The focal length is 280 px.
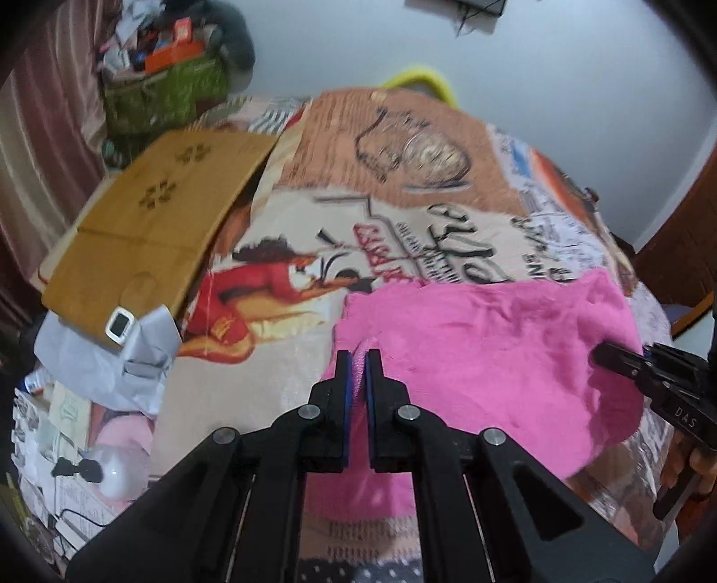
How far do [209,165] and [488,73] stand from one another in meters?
1.288

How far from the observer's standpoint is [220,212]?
375 mm

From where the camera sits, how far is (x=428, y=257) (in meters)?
0.324

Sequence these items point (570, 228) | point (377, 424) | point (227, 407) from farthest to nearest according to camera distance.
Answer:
point (570, 228) → point (227, 407) → point (377, 424)

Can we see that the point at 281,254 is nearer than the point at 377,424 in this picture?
No

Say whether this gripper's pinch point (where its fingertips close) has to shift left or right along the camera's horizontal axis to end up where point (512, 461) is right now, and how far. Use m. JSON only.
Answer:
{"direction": "right", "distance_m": 0.038}

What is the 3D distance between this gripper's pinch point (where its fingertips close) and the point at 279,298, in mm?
119

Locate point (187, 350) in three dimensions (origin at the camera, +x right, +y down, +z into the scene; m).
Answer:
(-0.141, 0.049, 0.190)

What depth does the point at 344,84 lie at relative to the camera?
108.8 centimetres

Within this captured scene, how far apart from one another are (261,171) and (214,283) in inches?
12.88

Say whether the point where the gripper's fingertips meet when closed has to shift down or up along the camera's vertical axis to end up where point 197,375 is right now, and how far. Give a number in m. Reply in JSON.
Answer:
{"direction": "down", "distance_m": 0.032}

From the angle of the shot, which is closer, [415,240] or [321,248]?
[321,248]

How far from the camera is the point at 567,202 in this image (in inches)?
19.31

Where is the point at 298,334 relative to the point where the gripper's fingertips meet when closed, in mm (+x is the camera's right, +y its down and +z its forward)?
(-47, 0, 78)

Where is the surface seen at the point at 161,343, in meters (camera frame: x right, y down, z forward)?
(-0.230, 0.063, 0.255)

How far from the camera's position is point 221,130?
1.686 ft

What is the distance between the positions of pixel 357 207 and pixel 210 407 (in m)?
0.319

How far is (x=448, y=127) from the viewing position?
514 millimetres

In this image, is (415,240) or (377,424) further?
(415,240)

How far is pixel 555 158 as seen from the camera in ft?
3.857

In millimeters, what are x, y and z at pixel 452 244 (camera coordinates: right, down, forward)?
(119, -57, 335)

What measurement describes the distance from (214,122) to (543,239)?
0.824m

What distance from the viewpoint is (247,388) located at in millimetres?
181

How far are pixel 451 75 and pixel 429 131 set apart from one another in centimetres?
89.9

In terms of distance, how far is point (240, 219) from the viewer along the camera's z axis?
15.88 inches

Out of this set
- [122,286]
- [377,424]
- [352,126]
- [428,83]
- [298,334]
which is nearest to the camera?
[377,424]

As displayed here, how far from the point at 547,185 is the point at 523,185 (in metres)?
0.135
